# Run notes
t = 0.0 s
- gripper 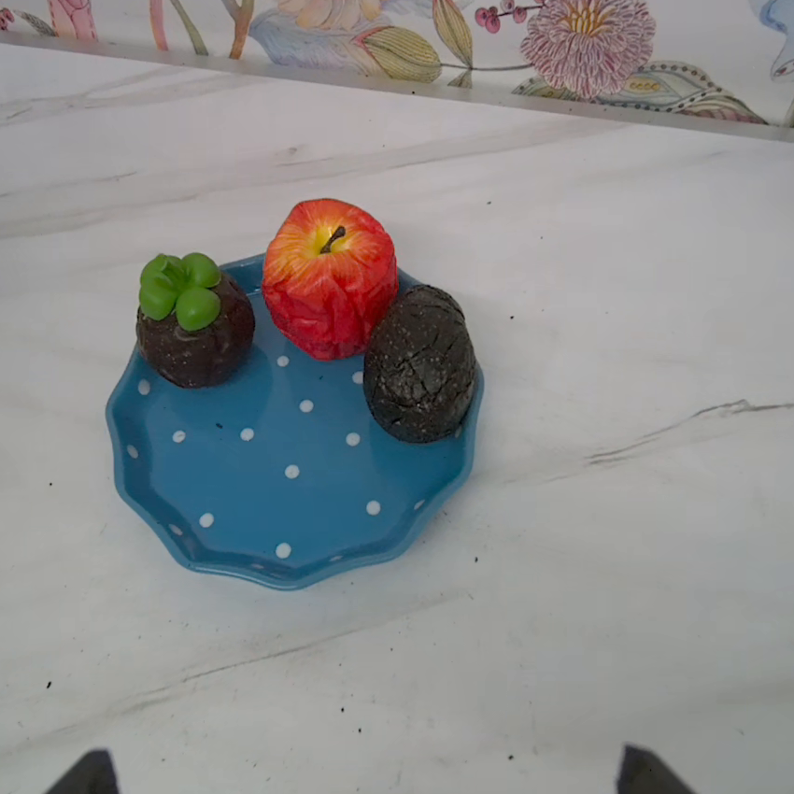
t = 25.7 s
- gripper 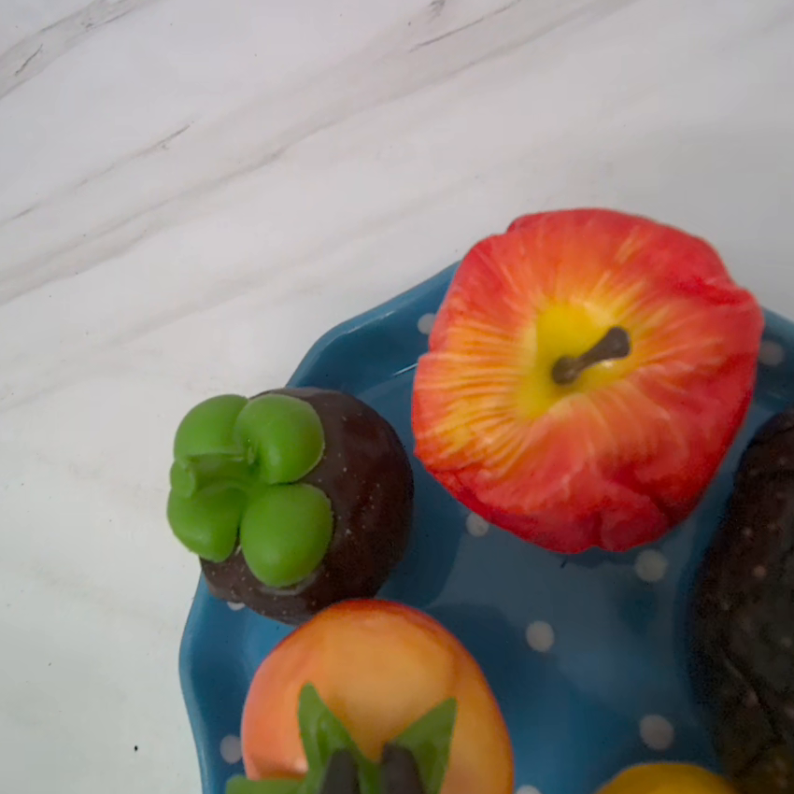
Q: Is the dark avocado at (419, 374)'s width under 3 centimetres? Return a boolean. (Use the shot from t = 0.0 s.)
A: False
